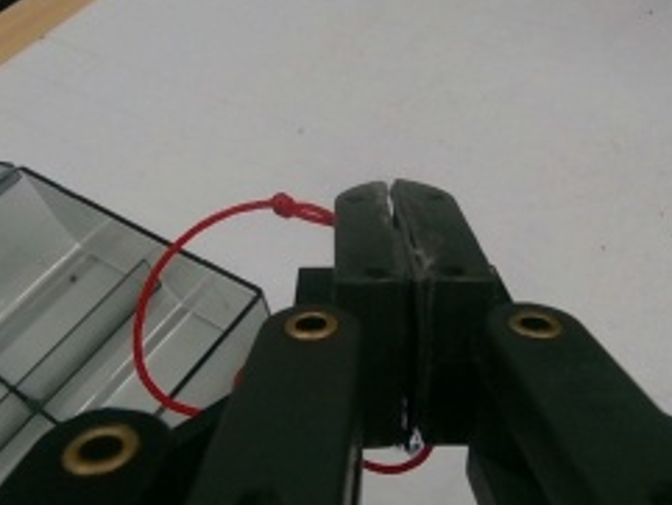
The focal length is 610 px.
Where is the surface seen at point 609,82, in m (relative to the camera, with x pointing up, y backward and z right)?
(0.080, -0.281, 0.128)

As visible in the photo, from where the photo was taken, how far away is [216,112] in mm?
310

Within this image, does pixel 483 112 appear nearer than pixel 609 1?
Yes

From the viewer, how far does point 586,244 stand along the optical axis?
0.226 meters

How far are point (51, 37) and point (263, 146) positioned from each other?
0.614 feet

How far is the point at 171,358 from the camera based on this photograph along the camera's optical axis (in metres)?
0.219

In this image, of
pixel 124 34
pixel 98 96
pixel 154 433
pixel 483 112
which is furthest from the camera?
pixel 124 34

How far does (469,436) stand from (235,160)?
0.713 ft

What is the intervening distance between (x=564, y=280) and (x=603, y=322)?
2.1 cm

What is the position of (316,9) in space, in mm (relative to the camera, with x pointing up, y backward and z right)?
(141, -357, -11)

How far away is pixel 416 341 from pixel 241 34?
0.992ft

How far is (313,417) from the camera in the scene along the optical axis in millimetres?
62

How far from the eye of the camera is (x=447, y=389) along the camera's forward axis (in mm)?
89

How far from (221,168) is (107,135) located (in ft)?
0.235

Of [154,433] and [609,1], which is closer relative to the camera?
[154,433]

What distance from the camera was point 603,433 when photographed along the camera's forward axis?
0.059 meters

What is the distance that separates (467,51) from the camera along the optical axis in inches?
12.28

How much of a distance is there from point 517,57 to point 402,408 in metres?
0.258

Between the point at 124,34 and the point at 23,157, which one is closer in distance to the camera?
the point at 23,157

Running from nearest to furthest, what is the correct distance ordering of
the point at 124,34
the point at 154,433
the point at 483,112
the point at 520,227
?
the point at 154,433, the point at 520,227, the point at 483,112, the point at 124,34

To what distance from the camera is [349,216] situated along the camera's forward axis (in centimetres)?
10.9

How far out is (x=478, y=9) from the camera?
0.334 metres

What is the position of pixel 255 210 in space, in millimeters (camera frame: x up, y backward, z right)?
(18, -262, -34)
